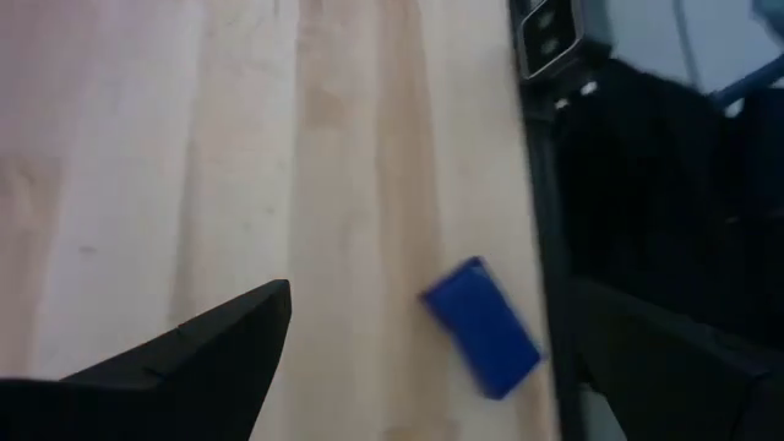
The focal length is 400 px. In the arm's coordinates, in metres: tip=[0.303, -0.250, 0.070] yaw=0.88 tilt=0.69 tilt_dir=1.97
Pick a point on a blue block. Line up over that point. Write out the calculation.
Blue block: at (463, 300)
Where the gripper would land: (354, 307)
Offset right in the picture ≈ 0.049 m
Offset up in the picture ≈ 0.002 m
Picture right, in the arm's axes = (cos(yaw), sin(yaw)) = (cos(0.88), sin(0.88)) = (0.637, 0.771)
Picture up, in the arm's axes = (-sin(yaw), cos(yaw)) = (-0.771, 0.637)
Move = offset right * picture right + offset up * picture up = 0.049 * (0.637, 0.771) + 0.002 * (-0.771, 0.637) = (0.030, 0.039) m
Target = tip + move = (0.303, -0.250) + (0.030, 0.039) = (0.333, -0.211) m
Distance to move = sqrt(0.030^2 + 0.039^2) = 0.049 m
Lined up already (within 0.02 m)? 0.049 >= 0.02, so no
